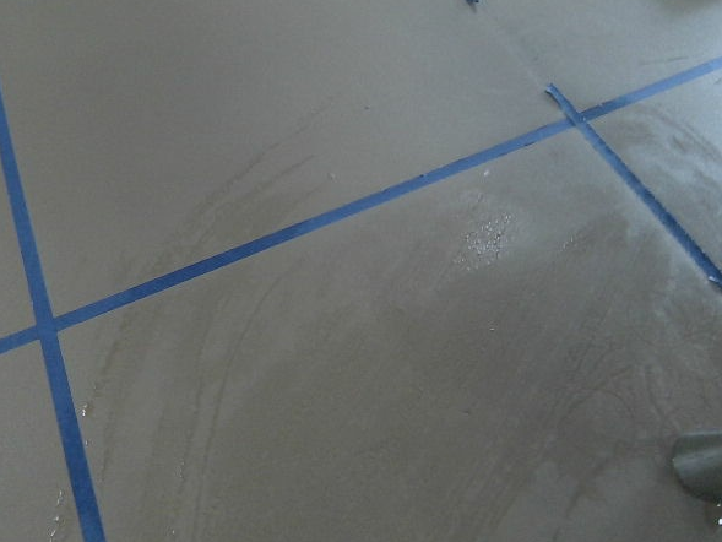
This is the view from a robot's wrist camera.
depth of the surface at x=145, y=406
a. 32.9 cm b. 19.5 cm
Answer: a. 32.9 cm
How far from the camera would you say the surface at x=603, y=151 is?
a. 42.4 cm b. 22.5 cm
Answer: a. 42.4 cm
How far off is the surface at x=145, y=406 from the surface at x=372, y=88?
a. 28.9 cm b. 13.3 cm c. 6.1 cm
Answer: a. 28.9 cm
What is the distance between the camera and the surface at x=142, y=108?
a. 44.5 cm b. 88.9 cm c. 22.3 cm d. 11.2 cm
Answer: a. 44.5 cm
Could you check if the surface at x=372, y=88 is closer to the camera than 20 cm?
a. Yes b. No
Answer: b. No
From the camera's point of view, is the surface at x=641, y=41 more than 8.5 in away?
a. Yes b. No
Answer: a. Yes
